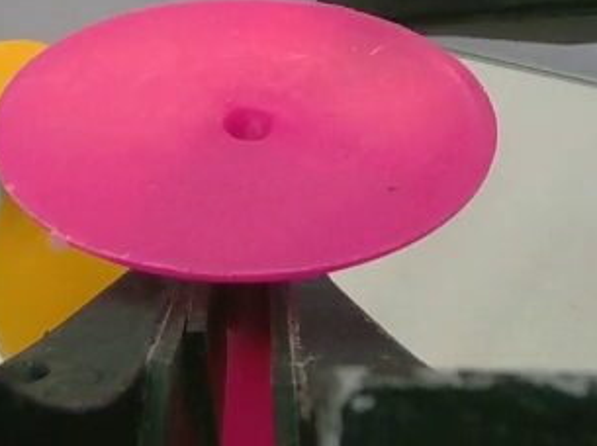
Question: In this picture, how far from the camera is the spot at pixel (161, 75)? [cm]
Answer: 12.3 cm

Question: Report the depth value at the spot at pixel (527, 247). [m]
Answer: 0.669 m

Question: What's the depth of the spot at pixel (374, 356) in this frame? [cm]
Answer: 8.2 cm

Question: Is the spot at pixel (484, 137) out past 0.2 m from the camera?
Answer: Nope

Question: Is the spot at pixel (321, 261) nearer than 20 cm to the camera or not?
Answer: Yep

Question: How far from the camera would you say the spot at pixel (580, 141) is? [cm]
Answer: 76.3 cm

